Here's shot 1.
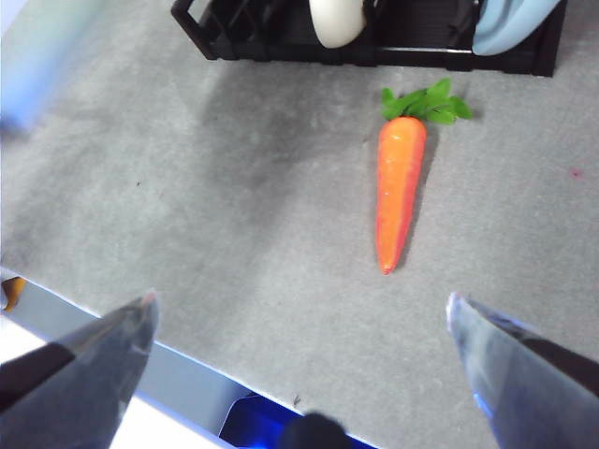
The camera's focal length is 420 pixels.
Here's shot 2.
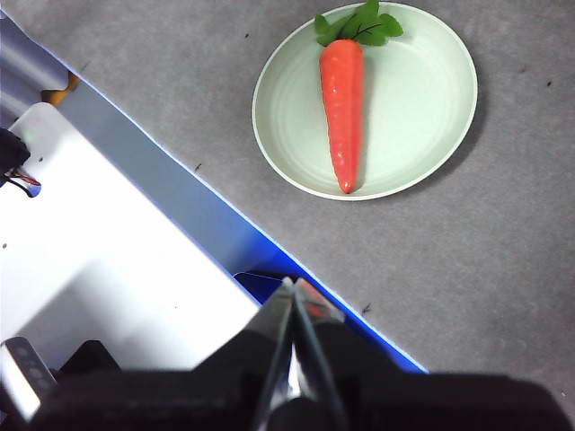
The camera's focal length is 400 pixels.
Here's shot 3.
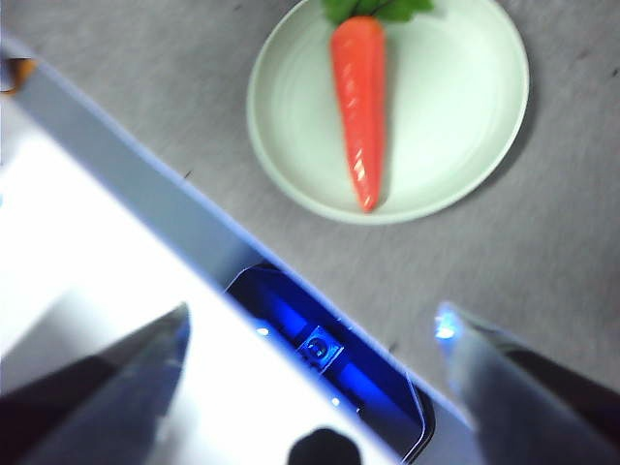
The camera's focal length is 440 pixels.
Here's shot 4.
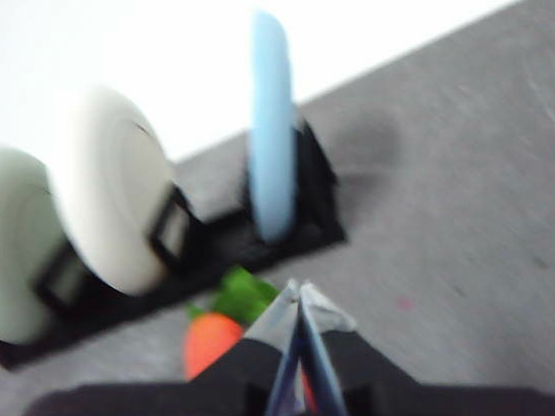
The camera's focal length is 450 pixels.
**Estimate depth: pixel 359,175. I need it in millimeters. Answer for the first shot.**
411 millimetres.

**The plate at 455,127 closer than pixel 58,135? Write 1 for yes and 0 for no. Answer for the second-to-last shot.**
1

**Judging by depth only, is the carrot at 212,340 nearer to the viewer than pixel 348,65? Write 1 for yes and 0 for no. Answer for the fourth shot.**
1

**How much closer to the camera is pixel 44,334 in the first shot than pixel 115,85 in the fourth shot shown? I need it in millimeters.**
275 millimetres.

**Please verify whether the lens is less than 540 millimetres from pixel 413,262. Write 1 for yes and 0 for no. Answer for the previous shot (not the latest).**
1

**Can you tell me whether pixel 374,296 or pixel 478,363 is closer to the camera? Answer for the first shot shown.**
Pixel 478,363.

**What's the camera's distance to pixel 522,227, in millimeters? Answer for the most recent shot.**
313 millimetres.

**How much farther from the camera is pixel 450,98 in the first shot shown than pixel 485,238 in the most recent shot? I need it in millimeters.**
50 millimetres.

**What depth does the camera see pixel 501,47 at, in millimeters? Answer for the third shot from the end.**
370 millimetres.

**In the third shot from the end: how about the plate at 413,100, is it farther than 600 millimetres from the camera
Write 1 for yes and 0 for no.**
0

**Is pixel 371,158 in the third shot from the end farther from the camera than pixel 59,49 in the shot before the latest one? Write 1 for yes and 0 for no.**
0

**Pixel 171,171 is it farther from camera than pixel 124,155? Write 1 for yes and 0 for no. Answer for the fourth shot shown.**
1

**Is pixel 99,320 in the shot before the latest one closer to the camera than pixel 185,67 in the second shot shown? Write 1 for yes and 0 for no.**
1

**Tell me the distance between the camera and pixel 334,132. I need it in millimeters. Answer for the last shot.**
613 millimetres.

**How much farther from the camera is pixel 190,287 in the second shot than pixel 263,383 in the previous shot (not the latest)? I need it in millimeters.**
59 millimetres.

